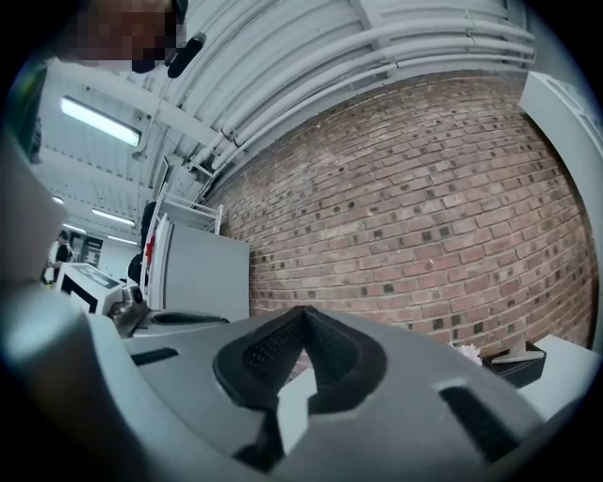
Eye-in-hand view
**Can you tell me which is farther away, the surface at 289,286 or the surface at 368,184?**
the surface at 289,286

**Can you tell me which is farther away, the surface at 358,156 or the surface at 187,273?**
the surface at 358,156

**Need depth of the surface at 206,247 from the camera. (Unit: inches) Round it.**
27 inches

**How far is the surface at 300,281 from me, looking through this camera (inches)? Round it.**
29 inches

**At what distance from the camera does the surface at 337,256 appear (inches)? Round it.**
26 inches

